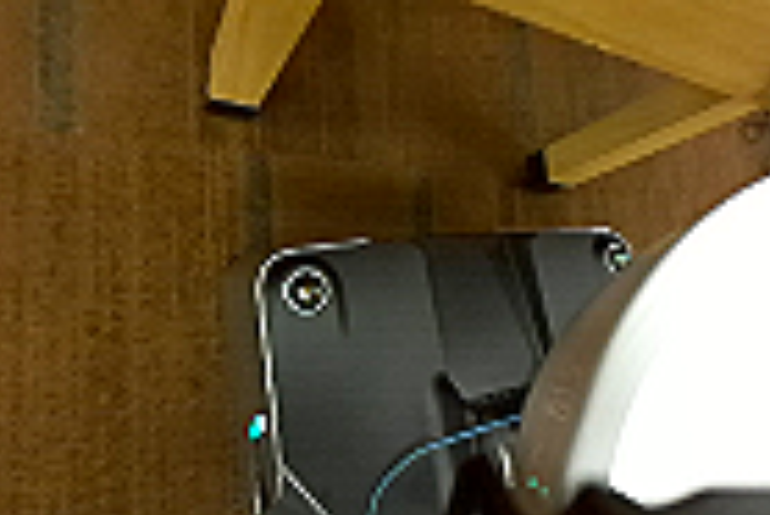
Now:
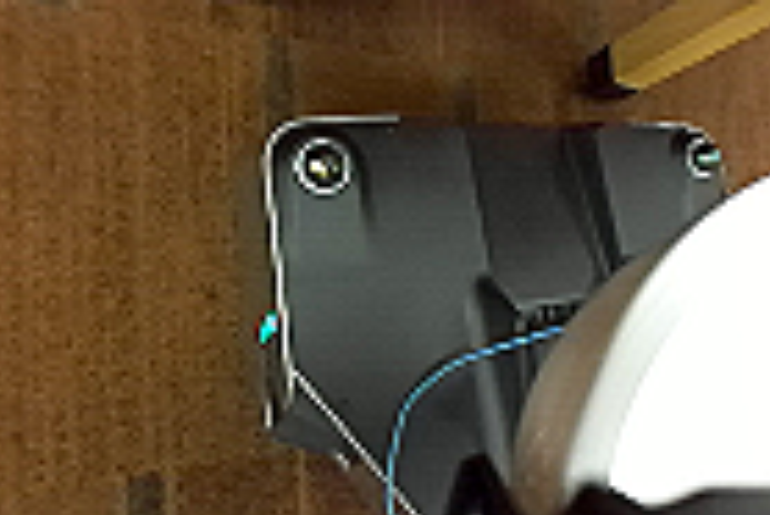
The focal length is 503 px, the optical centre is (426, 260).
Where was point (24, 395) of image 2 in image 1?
[21, 490]
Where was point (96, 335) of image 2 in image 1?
[91, 427]
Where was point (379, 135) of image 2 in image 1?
[351, 256]
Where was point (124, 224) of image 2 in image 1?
[118, 323]
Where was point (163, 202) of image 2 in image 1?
[154, 301]
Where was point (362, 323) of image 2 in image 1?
[340, 421]
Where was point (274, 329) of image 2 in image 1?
[263, 429]
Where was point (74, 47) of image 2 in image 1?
[77, 167]
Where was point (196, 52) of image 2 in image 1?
[186, 167]
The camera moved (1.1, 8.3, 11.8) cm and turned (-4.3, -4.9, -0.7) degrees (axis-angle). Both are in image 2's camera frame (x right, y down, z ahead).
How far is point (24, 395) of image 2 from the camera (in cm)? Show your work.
Same point in image 1: (21, 490)
Lens distortion: small
Without the rotation = (21, 490) rotated by (4.3, 4.9, 0.7) degrees = (95, 429)
Disparity in x = 95 - 24 = 71 px
Pixels from centre = 95 - 426 = -331 px
Depth = (focal length * move right - pixels from centre * move ahead) / disparity = (503 * 1.1 - (-331) * 11.8) / 71 = (553.3 - (-3905.8)) / 71 = 4459.1 / 71 = 62.8 cm
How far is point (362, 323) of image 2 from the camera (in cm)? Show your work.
Same point in image 1: (340, 421)
Lens distortion: small
Without the rotation = (340, 421) rotated by (4.3, 4.9, 0.7) degrees = (383, 378)
Disparity in y = 378 - 323 = 55 px
Pixels from centre = 378 - 260 = 118 px
Depth = (focal length * move down - pixels from centre * move ahead) / disparity = (503 * 8.3 - 118 * 11.8) / 55 = (4174.9 - 1392.4) / 55 = 2782.5 / 55 = 50.6 cm
